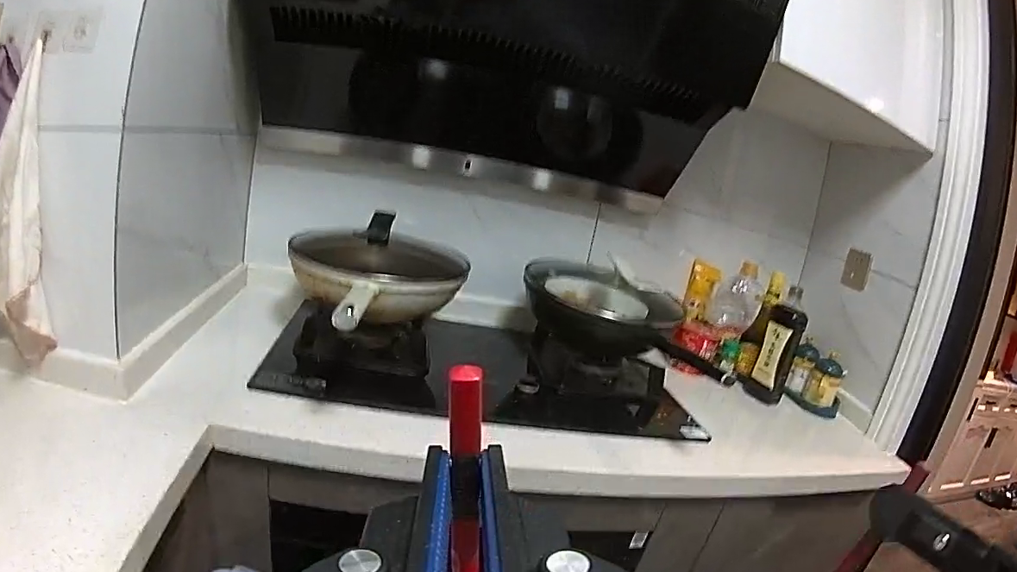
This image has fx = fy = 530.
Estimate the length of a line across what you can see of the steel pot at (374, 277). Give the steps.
Physical span ≈ 17.0 cm
Edge pixels: (368, 224), (397, 322)
Span in pixels = √((397 - 368)² + (322 - 224)²) = 102 px
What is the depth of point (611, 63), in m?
0.785
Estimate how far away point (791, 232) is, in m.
1.240
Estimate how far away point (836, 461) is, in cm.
81.1
